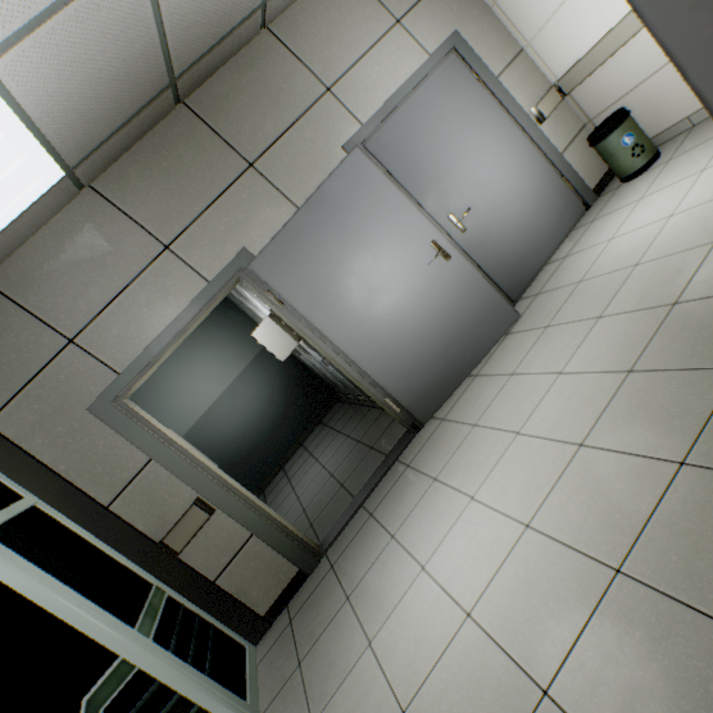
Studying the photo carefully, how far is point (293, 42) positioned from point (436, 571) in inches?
168

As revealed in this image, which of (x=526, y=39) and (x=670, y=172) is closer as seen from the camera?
(x=670, y=172)

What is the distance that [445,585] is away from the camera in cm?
210

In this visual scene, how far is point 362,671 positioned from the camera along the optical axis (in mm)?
2117

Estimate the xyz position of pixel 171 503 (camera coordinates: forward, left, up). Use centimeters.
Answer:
(314, 145, -115)

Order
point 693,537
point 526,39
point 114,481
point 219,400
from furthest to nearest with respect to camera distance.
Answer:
1. point 219,400
2. point 526,39
3. point 114,481
4. point 693,537

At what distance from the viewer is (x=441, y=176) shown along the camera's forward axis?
12.9 ft

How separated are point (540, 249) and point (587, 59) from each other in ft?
5.66

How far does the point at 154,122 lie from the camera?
3.25 metres

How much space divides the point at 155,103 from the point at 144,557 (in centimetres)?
339

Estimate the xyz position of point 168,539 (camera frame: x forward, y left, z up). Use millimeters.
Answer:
(3061, 1432, -1398)

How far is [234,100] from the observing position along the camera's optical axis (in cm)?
349

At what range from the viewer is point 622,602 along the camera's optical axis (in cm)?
140

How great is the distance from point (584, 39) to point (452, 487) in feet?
13.9

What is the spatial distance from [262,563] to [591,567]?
257cm

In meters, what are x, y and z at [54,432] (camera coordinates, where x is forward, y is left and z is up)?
(2.97, 2.21, -0.56)

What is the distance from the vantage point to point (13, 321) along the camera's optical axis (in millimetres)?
2952

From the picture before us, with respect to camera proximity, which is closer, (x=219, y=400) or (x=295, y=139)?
(x=295, y=139)

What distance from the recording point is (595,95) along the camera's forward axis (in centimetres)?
419

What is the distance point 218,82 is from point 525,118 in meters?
2.93

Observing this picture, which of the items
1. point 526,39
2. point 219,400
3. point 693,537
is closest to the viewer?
point 693,537

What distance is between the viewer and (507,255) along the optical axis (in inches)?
161

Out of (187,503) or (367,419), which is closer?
(187,503)
